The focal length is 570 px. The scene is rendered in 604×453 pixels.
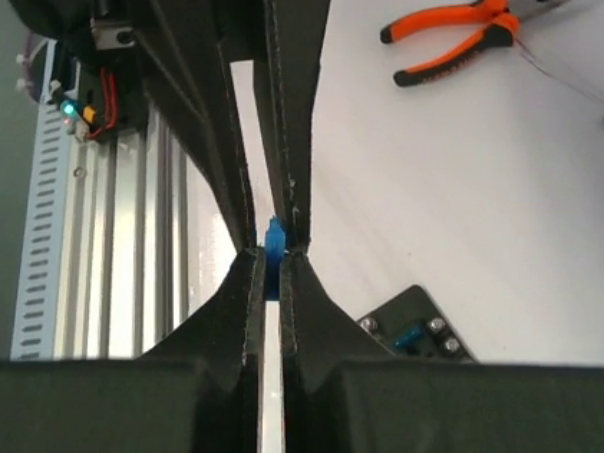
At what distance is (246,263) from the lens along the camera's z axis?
0.13 m

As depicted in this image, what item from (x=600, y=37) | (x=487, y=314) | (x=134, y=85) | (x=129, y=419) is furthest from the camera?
(x=134, y=85)

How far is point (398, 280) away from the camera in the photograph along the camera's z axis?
0.39 m

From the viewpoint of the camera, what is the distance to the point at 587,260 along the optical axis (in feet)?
1.17

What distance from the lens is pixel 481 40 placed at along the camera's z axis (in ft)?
1.34

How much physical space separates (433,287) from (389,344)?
0.05 metres

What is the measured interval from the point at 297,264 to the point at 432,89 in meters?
0.34

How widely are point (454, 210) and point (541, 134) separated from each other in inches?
3.20

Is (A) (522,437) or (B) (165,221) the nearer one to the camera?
(A) (522,437)

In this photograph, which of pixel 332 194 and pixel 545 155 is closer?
pixel 545 155

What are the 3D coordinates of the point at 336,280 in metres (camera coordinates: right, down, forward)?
(0.024, 0.037, 0.398)

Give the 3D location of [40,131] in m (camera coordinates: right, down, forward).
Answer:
(-0.253, -0.092, 0.532)

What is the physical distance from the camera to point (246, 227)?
0.498 ft

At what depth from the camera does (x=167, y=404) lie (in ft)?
0.11

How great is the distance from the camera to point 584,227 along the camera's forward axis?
0.36m

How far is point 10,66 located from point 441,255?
1.597ft

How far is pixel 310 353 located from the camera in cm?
8.0

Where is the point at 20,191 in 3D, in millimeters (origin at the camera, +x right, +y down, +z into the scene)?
(-261, -32, 512)

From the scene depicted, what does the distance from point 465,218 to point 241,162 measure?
0.27 m

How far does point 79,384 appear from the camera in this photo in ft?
0.11

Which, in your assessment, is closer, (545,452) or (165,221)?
(545,452)

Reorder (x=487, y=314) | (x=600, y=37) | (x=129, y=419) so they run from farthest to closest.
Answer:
(x=600, y=37) > (x=487, y=314) > (x=129, y=419)

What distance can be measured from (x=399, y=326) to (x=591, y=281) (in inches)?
4.74
